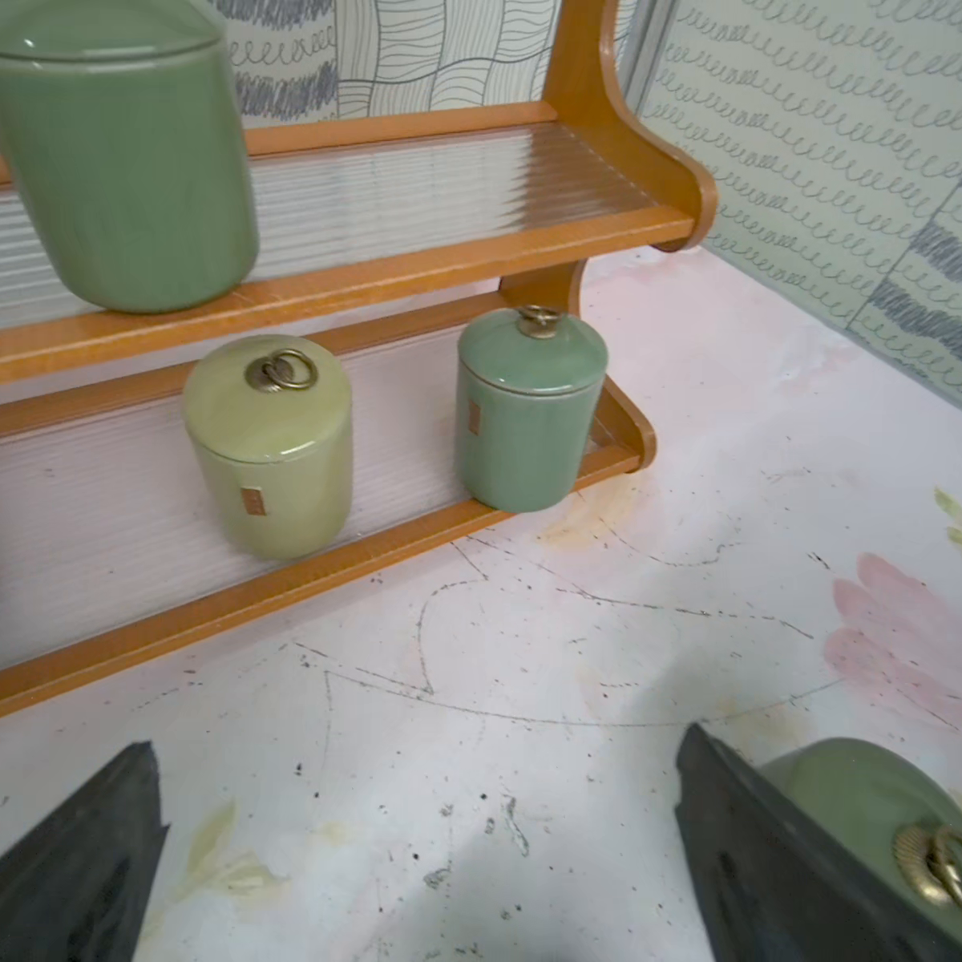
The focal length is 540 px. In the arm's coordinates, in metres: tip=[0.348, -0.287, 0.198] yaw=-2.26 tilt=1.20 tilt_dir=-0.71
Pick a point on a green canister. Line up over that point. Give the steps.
Green canister: at (105, 88)
Going straight down, the gripper lands at: (393, 895)
Gap right in the image ≈ -0.088 m
Gap up in the image ≈ 0.140 m
Image right, in the arm's axes = (cos(yaw), sin(yaw)) = (cos(-2.26), sin(-2.26)) = (-0.636, -0.772)
Image up, in the arm's axes = (-sin(yaw), cos(yaw)) = (0.772, -0.636)
Move = gap right · image right + gap up · image up = -0.088 · (-0.636, -0.772) + 0.140 · (0.772, -0.636) = (0.164, -0.021) m
New position = tip + move = (0.348, -0.287) + (0.164, -0.021) = (0.512, -0.308) m
Distance to move = √(0.164² + (-0.021)²) = 0.165 m
Lined up before the move (within 0.02 m)? 0.165 ≥ 0.02, so no
